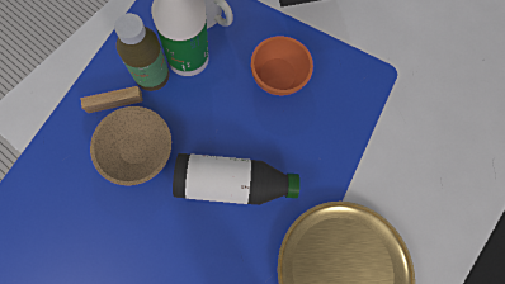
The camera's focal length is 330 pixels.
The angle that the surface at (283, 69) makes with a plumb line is 89 deg.
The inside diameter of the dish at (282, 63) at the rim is 74 millimeters.
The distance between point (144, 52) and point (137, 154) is 137 millimeters.
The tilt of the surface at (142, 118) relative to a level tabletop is 42 deg.
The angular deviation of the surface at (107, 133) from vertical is 48 deg.
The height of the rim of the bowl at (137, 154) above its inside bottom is 22 millimeters.
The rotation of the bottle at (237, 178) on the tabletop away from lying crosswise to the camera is 4 deg.
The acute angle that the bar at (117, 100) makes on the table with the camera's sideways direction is 15 deg.
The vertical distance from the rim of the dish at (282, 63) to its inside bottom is 33 millimeters.
